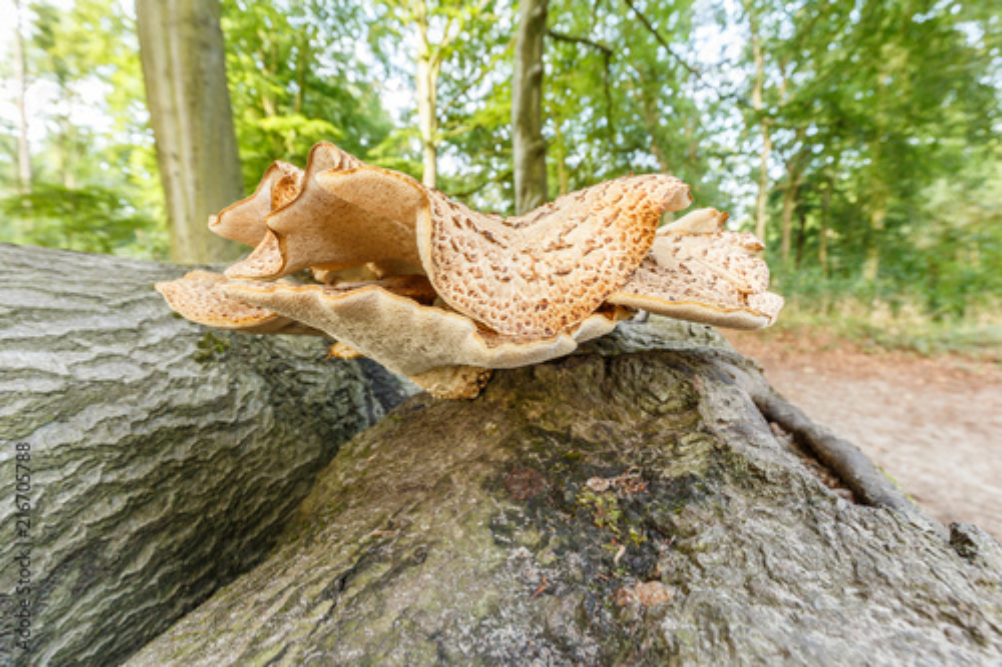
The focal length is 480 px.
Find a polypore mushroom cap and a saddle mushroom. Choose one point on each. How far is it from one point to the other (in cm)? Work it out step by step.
Polypore mushroom cap: pixel (471, 243), depth ≈ 33.2 cm
Saddle mushroom: pixel (469, 271), depth ≈ 31.5 cm
Offset across the image ≈ 2.2 cm
Depth offset = 33.2 - 31.5 = 1.7 cm
Distance = √(offset across the image² + depth offset²) = √(2.2² + 1.7²) = 2.8 cm
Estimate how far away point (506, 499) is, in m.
0.327
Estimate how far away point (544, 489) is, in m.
0.333
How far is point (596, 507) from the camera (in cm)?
31.8
